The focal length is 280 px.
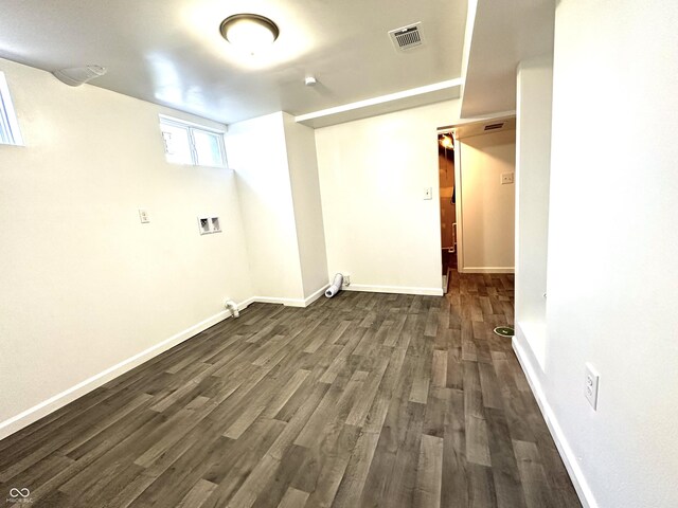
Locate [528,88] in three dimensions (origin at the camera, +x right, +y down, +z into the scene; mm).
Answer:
(1246, -1093, 1846)

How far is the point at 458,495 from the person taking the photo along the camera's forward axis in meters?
1.16

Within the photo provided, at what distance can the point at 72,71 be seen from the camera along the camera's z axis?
195 cm

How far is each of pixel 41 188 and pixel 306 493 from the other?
8.27 feet

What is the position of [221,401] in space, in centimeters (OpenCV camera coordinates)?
(-79, 100, 190)

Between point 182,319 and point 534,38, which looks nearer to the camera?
point 534,38

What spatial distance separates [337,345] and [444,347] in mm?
906

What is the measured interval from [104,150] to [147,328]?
1554mm

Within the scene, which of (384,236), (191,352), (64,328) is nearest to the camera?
(64,328)

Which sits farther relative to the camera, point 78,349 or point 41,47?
point 78,349

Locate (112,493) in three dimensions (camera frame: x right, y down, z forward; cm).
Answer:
(-106, 112, 131)

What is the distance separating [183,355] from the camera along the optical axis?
8.48 ft

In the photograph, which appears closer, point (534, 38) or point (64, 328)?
point (534, 38)

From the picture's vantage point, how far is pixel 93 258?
7.19ft

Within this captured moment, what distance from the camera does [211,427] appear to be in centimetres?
167

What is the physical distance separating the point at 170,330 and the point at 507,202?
455cm

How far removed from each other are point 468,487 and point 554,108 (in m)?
1.73

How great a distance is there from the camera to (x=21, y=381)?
180 centimetres

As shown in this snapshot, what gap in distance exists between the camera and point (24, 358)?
71.5 inches

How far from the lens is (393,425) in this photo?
1555mm

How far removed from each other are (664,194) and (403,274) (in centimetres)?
305

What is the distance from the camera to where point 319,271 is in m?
3.86

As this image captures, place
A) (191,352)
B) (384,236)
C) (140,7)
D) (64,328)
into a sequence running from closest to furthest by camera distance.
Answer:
(140,7), (64,328), (191,352), (384,236)
